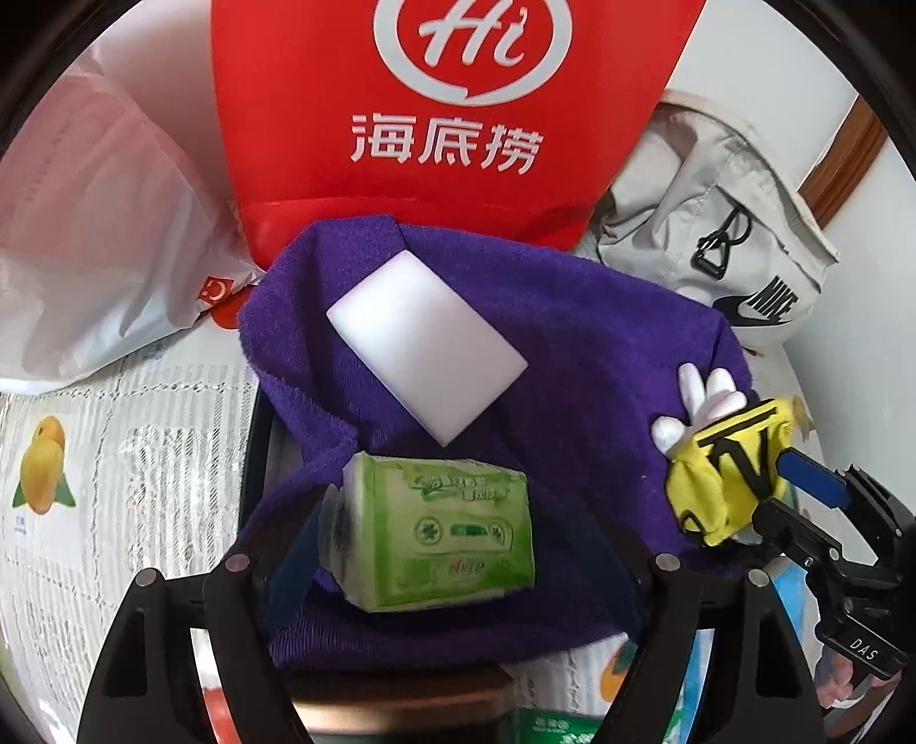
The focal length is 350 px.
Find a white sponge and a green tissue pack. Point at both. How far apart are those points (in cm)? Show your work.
White sponge: pixel (426, 346), depth ≈ 14.6 cm
Green tissue pack: pixel (441, 549), depth ≈ 10.0 cm
Difference across the image ≈ 6.8 cm
Depth difference = 14.6 - 10.0 = 4.6 cm
Total distance = sqrt(difference across the image^2 + depth difference^2) = sqrt(6.8^2 + 4.6^2) = 8.2 cm
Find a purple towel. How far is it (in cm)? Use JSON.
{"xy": [572, 366], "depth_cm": 20.7}
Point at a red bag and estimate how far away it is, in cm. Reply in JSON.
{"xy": [451, 109], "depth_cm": 12.3}
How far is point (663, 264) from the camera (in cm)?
21.8
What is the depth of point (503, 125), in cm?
13.5
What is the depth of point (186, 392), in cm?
15.0
